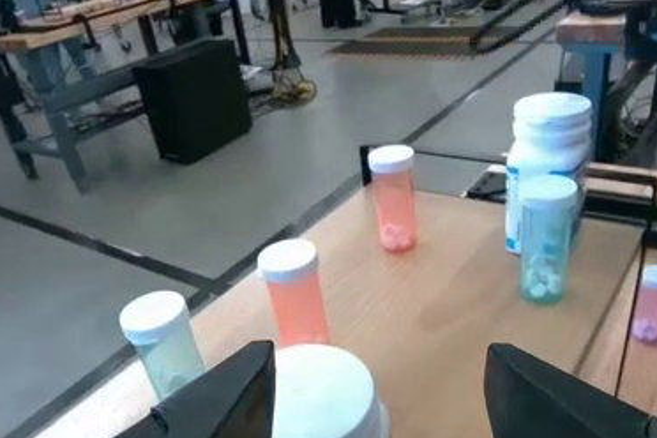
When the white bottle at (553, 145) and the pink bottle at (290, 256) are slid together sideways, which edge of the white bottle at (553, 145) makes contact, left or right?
left
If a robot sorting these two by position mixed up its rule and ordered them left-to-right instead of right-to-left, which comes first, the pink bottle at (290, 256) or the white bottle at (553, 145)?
the pink bottle
